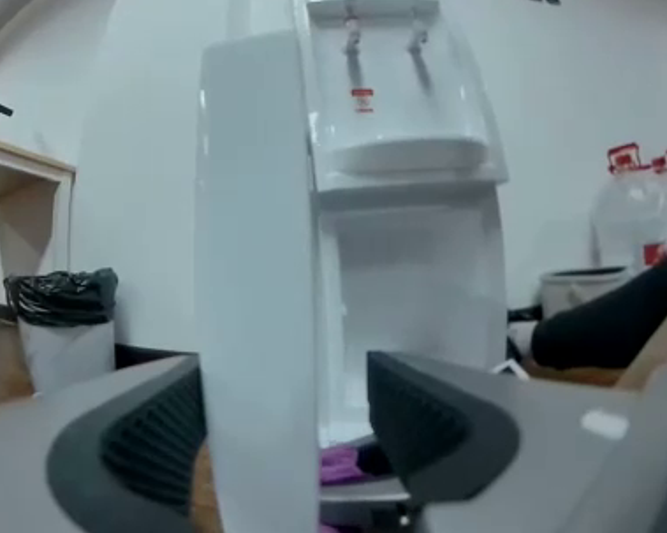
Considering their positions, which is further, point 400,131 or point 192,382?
point 400,131

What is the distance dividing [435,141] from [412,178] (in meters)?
0.06

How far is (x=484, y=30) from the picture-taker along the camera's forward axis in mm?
707

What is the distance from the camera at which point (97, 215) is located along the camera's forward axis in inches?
20.38

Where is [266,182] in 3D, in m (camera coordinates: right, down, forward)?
(-0.020, -0.027, 0.078)

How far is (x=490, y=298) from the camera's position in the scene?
40.7cm

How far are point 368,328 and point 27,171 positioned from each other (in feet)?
4.05

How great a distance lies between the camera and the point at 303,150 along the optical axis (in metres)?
0.08

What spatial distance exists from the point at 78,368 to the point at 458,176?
2.399 feet

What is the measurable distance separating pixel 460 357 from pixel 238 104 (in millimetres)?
463

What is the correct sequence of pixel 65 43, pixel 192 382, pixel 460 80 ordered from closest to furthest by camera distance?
pixel 192 382
pixel 460 80
pixel 65 43

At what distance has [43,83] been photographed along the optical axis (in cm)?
70.3

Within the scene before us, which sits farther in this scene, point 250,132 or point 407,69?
point 407,69

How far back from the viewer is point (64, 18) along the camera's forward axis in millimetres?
661

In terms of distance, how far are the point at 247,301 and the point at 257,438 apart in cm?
4.9

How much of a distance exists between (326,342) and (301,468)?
0.29m

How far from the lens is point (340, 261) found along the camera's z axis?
1.301ft

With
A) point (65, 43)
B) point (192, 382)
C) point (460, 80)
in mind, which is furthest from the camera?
point (65, 43)

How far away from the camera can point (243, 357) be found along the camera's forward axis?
80 mm

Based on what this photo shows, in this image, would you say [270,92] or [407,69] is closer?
[270,92]

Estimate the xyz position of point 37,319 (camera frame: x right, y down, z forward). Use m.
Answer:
(-0.508, 0.120, 0.292)

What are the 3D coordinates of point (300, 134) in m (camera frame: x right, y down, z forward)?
(-0.010, -0.042, 0.078)

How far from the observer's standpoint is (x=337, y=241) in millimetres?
386
